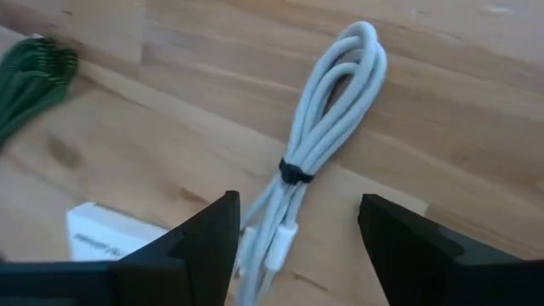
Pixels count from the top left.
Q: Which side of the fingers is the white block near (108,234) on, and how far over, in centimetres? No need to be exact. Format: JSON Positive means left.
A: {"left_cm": 10}
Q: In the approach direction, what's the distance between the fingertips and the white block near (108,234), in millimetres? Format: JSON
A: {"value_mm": 31}
